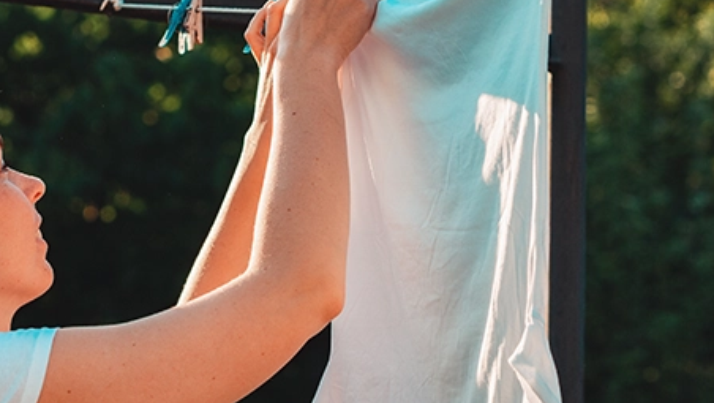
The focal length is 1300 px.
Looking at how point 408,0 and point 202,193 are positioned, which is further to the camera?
point 202,193

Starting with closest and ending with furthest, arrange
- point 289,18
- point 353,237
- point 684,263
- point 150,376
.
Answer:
point 150,376
point 289,18
point 353,237
point 684,263

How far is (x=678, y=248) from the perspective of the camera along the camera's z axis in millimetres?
10586

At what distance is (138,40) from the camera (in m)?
8.69

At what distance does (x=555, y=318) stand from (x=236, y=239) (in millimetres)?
556

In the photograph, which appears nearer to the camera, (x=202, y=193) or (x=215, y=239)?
(x=215, y=239)

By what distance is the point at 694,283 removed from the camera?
35.0 ft

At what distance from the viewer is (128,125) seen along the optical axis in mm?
8026

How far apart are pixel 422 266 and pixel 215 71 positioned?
21.9 feet

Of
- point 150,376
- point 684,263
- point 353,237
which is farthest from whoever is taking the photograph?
point 684,263

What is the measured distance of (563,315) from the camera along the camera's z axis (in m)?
2.02

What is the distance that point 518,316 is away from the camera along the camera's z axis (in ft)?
5.59

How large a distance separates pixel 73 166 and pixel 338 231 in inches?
261

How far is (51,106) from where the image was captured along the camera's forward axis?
8225mm

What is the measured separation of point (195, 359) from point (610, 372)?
9.45 meters

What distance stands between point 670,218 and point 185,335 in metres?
10.2

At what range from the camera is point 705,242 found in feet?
35.4

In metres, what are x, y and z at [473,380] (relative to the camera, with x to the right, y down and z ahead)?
(0.16, 0.24, 1.77)

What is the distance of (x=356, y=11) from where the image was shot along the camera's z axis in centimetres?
165

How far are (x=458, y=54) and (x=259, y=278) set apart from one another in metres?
0.63

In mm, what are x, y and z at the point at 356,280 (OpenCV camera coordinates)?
(-2, 117, 1932)

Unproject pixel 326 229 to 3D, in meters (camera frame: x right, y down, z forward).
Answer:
(-0.03, 0.03, 1.35)

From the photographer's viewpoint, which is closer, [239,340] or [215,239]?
[239,340]
